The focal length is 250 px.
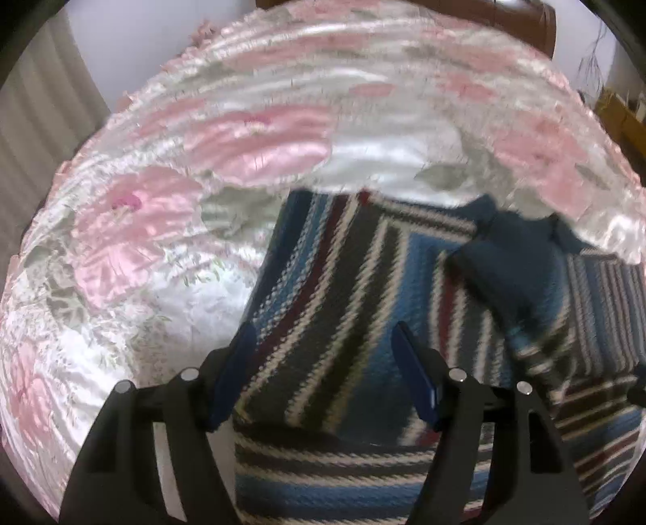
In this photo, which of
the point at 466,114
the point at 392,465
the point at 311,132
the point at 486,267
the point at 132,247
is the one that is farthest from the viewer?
the point at 466,114

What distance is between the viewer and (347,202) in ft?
0.680

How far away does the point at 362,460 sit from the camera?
0.381ft

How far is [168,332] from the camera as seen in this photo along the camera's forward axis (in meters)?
0.158

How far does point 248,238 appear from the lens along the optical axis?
7.87 inches

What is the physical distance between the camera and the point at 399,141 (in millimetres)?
263

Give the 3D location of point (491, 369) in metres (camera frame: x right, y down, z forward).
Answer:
(0.120, 0.075, 0.138)

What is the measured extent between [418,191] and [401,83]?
28.5cm

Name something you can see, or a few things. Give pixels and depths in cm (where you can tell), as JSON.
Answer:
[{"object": "shiny satin bedspread", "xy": [250, 141], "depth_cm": 26.0}, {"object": "brown headboard", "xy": [525, 24]}, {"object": "small knit sweater", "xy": [342, 282], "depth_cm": 17.1}, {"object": "curtain", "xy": [32, 120]}]

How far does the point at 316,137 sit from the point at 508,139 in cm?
32.1

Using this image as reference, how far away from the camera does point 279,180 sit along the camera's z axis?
0.232 m

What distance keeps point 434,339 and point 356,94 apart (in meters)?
0.356

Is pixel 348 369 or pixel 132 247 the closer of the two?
pixel 348 369

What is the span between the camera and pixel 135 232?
0.201m

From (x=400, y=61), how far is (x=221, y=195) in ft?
1.655

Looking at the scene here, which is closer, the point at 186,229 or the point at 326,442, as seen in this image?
the point at 326,442

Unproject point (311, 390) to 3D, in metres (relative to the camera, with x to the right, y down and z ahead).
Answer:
(-0.008, 0.073, 0.132)

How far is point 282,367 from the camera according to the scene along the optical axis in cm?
13.9
